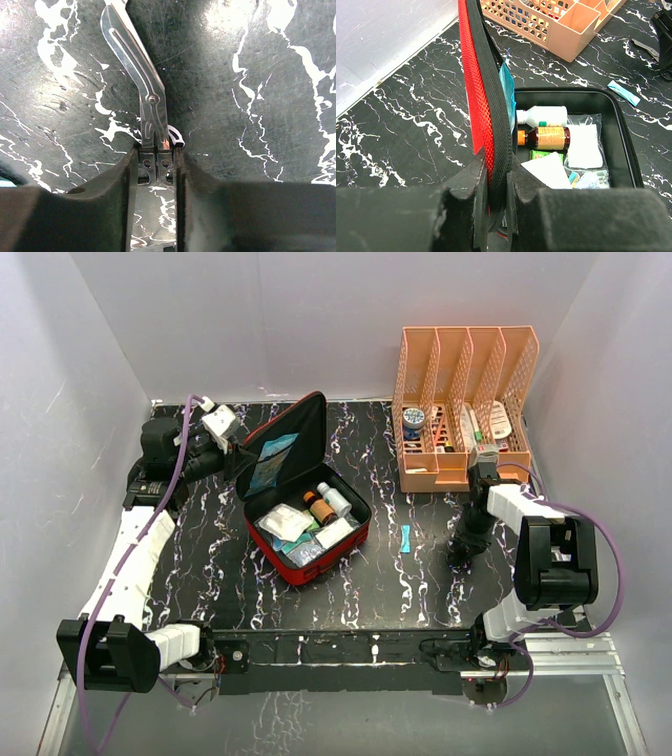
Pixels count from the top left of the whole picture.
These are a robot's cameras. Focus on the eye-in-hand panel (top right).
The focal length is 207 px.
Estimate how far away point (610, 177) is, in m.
0.370
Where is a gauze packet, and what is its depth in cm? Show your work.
Location: (585, 144)
Opposite edges: (566, 153), (602, 149)
Size in the image = √((602 - 566)² + (153 - 149)²) = 36 px
Actual size ≈ 6.9 cm
Depth = focal length · actual size / size in the image = 207 · 6.9 / 36 = 39.7 cm
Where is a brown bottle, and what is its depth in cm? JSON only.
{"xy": [548, 138], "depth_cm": 37.8}
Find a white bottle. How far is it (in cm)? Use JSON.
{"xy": [543, 115], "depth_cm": 40.0}
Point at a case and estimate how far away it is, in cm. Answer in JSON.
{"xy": [622, 136], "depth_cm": 33.7}
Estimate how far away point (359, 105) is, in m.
0.493
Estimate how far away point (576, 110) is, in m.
0.417
